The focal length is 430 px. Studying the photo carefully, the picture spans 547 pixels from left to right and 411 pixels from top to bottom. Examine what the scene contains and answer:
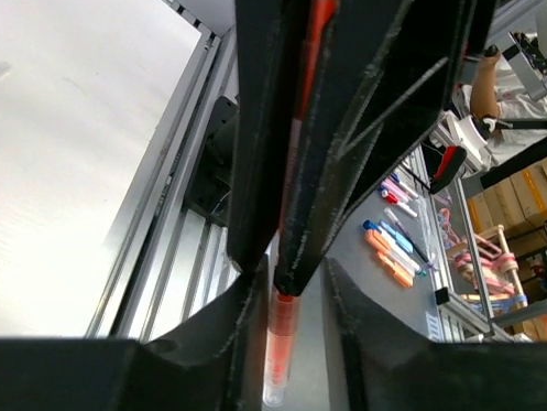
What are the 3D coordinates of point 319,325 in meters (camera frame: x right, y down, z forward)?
(0.054, 0.140, 0.497)

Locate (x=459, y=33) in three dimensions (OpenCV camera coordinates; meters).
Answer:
(0.052, -0.048, 0.116)

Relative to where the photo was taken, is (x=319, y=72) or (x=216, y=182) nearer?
(x=319, y=72)

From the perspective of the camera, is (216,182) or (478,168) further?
(478,168)

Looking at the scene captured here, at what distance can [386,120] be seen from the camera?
0.435 feet

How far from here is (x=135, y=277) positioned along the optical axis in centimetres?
38.5

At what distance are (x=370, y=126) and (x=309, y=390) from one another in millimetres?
389

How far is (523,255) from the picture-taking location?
345.8 centimetres

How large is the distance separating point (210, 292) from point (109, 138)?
178 mm

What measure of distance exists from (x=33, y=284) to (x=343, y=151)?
0.953 ft

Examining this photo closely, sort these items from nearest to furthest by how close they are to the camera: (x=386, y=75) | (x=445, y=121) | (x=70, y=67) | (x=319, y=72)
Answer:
(x=319, y=72)
(x=386, y=75)
(x=70, y=67)
(x=445, y=121)

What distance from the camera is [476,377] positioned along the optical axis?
0.102 feet

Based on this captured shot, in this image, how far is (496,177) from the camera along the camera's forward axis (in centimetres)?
409.5

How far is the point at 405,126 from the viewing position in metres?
0.133

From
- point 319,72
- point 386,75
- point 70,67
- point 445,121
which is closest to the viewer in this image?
point 319,72

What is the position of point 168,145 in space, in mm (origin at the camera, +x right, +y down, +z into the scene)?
(-115, -66, 486)

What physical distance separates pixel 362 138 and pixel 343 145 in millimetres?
13

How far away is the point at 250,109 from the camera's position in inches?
4.12

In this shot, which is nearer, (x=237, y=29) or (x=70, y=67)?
(x=237, y=29)

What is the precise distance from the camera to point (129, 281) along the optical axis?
0.379m

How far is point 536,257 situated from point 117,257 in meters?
3.924

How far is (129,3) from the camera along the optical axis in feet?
1.818

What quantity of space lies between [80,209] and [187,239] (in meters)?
0.103
